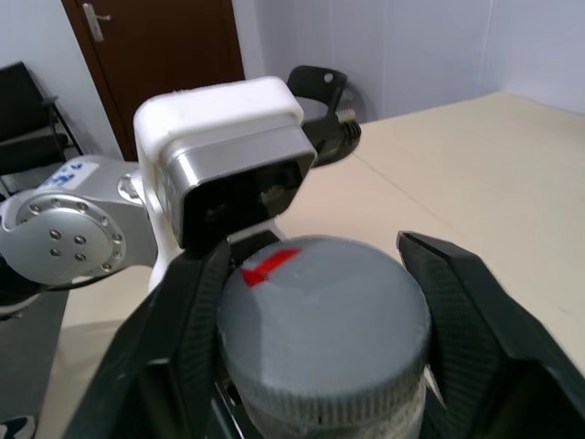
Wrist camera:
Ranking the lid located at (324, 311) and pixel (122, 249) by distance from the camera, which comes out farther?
pixel (122, 249)

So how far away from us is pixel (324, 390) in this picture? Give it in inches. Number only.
2.4

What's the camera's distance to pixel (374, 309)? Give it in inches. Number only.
2.9

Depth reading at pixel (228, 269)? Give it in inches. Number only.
4.1

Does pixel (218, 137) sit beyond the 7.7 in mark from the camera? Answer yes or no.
no

